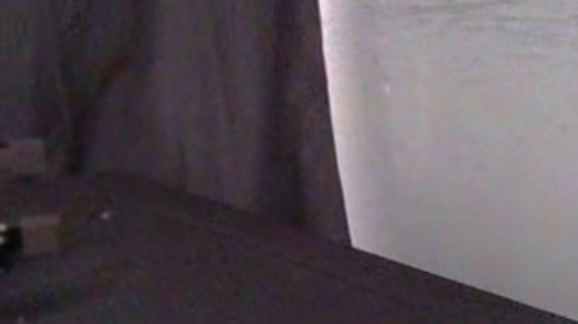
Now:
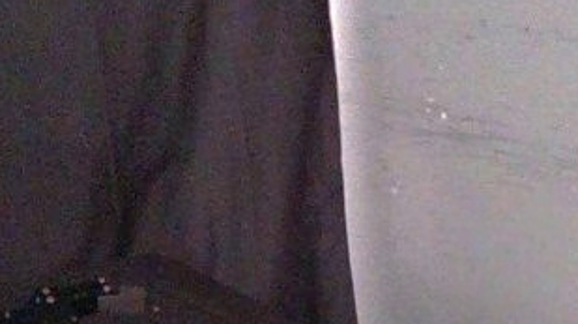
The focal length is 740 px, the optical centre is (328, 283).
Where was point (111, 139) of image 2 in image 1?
[52, 32]
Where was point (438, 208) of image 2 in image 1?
[437, 100]
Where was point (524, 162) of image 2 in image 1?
[536, 26]
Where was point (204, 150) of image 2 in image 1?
[165, 48]
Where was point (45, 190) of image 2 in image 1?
out of view
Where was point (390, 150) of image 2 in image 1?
[379, 39]
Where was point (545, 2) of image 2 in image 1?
out of view
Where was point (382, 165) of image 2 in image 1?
[371, 58]
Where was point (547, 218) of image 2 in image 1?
[565, 91]
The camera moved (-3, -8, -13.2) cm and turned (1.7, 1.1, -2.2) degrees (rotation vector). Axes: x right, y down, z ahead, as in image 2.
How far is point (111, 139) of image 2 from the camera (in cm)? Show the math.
Match in image 1: (52, 32)
Lens distortion: small
Without the rotation = (52, 32) rotated by (-1.7, -1.1, 2.2) degrees = (48, 44)
Parallax in y = 44 − 139 = -95 px
Pixels from centre = 44 − 283 = -239 px
Depth = (focal length × move down − pixels from centre × move ahead) / parallax = (740 × (-8) − (-239) × (-13.2)) / (-95) = (-5920 − 3154.8) / (-95) = -9074.8 / (-95) = 95.5 cm
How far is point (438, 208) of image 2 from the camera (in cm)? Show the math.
Match in image 1: (437, 100)
Lens distortion: small
Without the rotation = (437, 100) rotated by (-1.7, -1.1, 2.2) degrees = (428, 128)
Parallax in y = 128 − 208 = -80 px
Pixels from centre = 128 − 283 = -155 px
Depth = (focal length × move down − pixels from centre × move ahead) / parallax = (740 × (-8) − (-155) × (-13.2)) / (-80) = (-5920 − 2046) / (-80) = -7966 / (-80) = 99.6 cm
